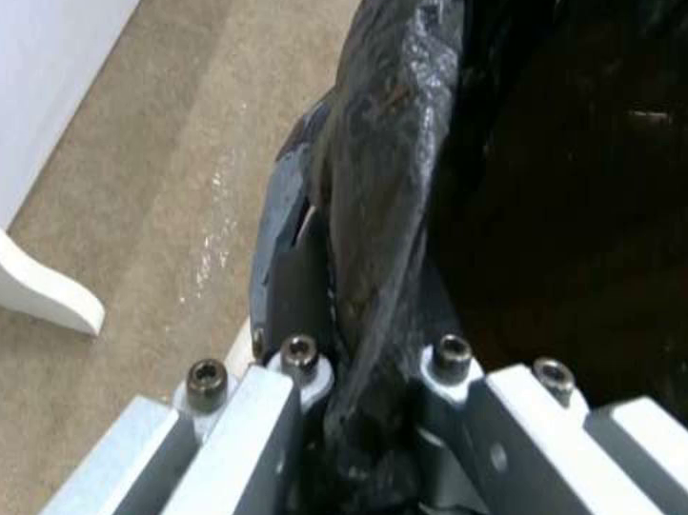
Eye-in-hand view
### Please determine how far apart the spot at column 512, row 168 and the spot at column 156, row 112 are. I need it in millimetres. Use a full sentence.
The segment joining the spot at column 512, row 168 and the spot at column 156, row 112 has a length of 596 mm.

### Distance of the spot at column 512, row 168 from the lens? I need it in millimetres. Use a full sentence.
The spot at column 512, row 168 appears at a camera distance of 234 mm.

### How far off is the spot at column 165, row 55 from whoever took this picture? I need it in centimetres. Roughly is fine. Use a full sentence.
Measured from the camera, the spot at column 165, row 55 is 74 cm away.

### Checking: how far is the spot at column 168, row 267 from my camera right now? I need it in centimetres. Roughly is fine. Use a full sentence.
The distance between the lens and the spot at column 168, row 267 is 59 cm.

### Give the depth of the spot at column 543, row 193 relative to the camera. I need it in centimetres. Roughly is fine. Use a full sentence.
Measured from the camera, the spot at column 543, row 193 is 24 cm away.

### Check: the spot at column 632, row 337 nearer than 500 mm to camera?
Yes.

